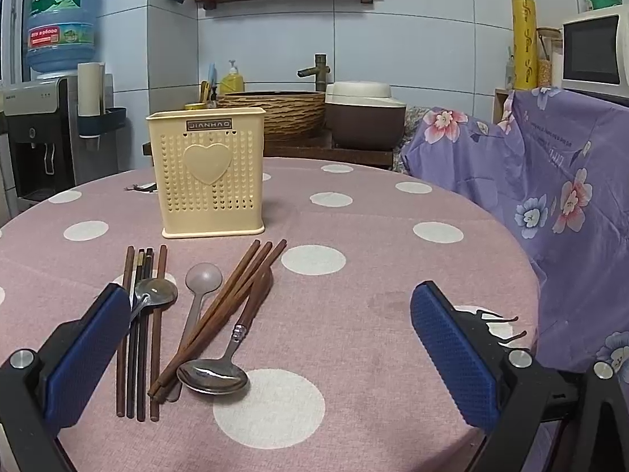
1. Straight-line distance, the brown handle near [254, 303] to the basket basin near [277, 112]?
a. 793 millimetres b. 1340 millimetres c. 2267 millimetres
a
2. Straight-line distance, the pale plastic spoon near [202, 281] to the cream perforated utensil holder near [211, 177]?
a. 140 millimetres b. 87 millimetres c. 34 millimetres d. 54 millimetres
a
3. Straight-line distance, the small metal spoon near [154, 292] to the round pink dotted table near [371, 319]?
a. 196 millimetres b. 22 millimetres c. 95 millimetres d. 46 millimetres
a
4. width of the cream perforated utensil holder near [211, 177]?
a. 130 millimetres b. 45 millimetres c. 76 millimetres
a
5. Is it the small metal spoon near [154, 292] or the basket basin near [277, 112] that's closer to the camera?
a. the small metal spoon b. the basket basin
a
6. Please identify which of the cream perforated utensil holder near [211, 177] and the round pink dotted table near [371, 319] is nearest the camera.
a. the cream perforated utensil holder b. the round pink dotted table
b
